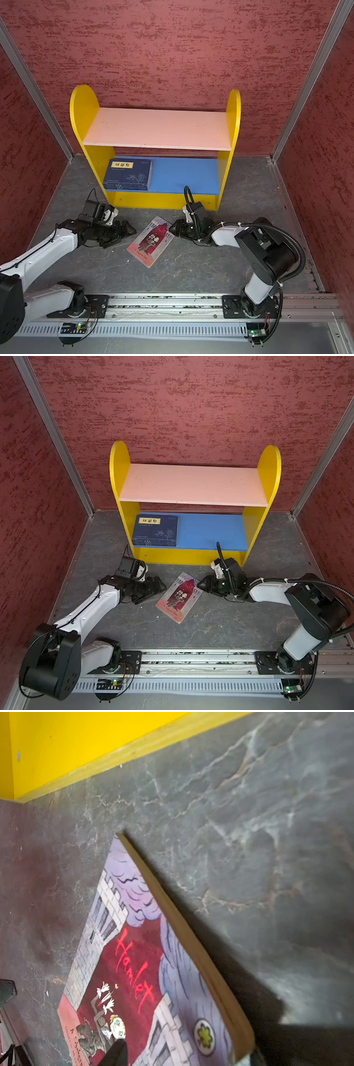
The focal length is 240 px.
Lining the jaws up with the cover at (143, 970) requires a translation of 2.1cm left and 0.5cm up.
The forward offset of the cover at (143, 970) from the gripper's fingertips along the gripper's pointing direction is 4.3cm.
